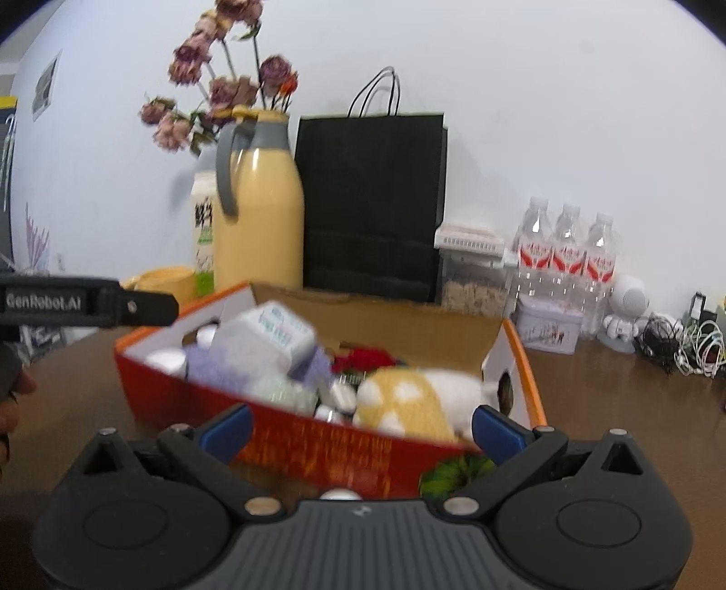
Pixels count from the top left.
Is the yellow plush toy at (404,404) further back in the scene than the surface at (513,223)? no
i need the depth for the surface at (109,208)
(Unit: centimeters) approx. 84.7 cm
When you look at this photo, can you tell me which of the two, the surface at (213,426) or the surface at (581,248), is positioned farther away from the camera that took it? the surface at (581,248)
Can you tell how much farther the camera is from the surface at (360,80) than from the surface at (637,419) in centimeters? approx. 23.9 cm
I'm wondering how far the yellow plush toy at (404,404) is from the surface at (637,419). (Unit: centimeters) approx. 30.3 cm
